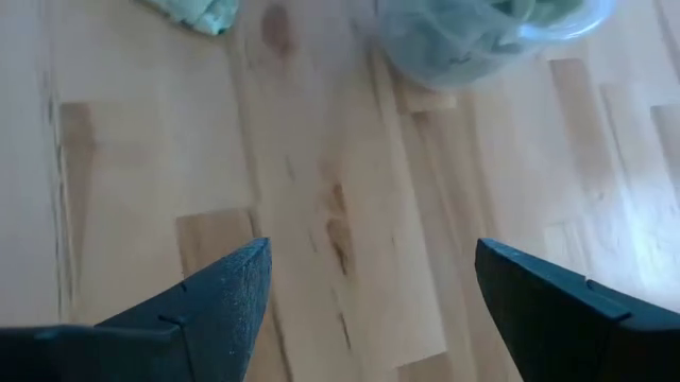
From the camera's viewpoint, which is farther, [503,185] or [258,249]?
[503,185]

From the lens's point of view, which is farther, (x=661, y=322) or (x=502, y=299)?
(x=502, y=299)

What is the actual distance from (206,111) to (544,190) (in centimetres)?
22.1

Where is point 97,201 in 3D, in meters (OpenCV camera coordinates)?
(-0.119, 0.004, 0.164)

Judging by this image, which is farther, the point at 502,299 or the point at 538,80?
the point at 538,80

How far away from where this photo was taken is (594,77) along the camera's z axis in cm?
26.6

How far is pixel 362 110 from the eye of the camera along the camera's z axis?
20.8cm

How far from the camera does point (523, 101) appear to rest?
24.3cm

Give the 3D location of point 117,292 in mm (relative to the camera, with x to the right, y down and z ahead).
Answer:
(-107, 46, 160)

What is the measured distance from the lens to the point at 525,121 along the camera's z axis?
0.790 ft

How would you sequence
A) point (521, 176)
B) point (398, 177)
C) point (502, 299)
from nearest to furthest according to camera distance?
point (502, 299) < point (398, 177) < point (521, 176)

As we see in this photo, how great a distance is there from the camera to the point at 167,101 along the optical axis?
0.589 feet

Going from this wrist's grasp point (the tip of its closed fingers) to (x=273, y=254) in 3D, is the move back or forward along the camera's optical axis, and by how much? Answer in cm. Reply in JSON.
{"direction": "forward", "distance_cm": 7.2}

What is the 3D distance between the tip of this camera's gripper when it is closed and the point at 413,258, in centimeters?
9.9

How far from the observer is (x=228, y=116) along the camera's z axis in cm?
18.7

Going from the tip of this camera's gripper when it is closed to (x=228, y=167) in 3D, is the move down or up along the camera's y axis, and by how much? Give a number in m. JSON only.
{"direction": "up", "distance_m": 0.032}

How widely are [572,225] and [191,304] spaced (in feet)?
0.831

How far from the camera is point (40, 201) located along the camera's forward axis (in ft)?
0.517

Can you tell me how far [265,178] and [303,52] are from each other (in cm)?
8.0

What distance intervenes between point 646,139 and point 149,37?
35.6 centimetres

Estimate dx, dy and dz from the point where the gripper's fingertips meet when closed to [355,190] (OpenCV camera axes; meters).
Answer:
(-0.005, -0.020, 0.090)

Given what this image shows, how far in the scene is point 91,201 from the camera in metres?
0.163

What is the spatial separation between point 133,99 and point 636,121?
35.2cm

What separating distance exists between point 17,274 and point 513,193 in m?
0.270

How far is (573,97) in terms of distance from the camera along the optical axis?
25.6 cm

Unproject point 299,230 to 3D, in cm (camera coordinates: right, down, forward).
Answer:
(-2.5, 2.0, 18.7)

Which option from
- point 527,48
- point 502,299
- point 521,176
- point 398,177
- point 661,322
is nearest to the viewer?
point 661,322
